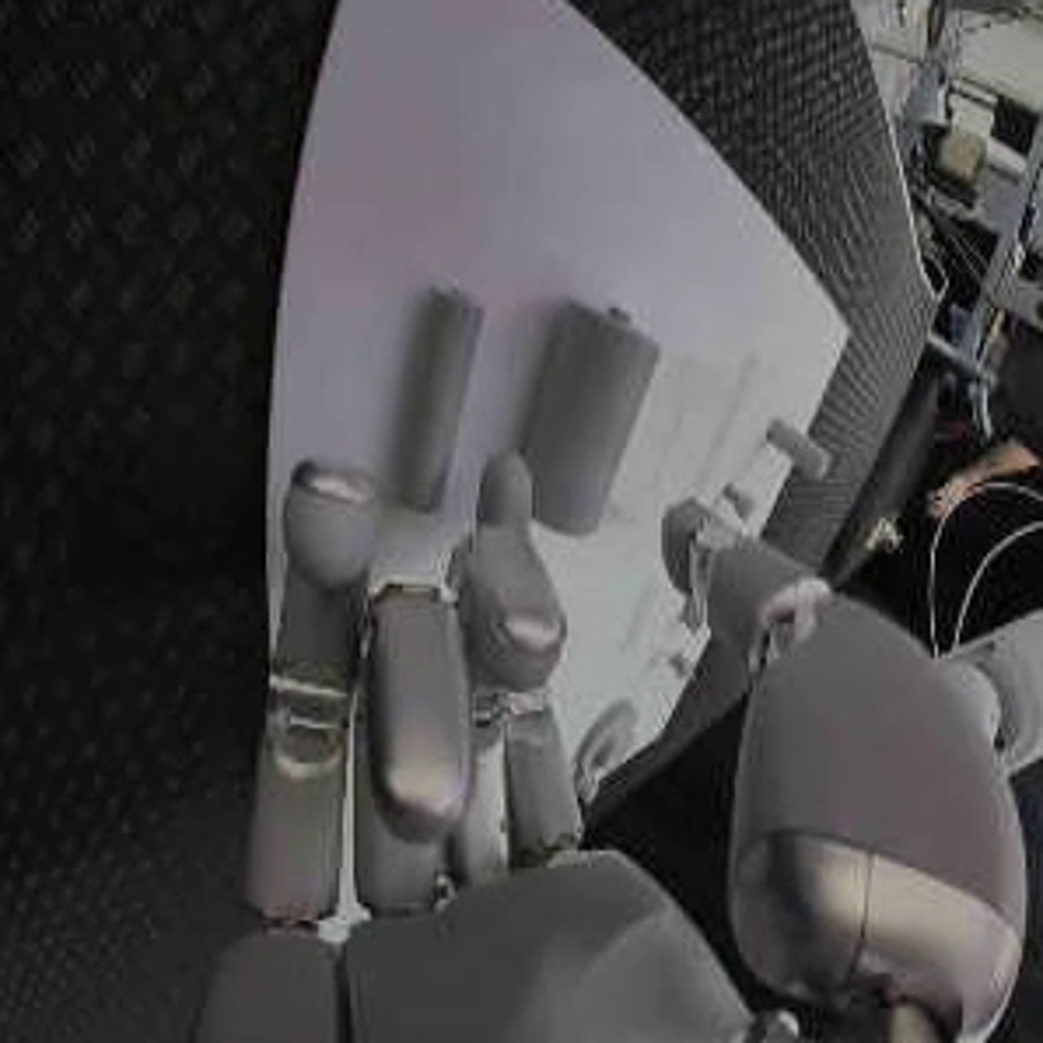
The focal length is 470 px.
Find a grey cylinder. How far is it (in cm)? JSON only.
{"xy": [596, 376], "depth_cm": 13.8}
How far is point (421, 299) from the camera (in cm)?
11.5
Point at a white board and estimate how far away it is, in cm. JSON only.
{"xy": [474, 131], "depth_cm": 9.9}
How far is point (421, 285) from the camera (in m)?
0.11
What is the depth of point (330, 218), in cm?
8.8
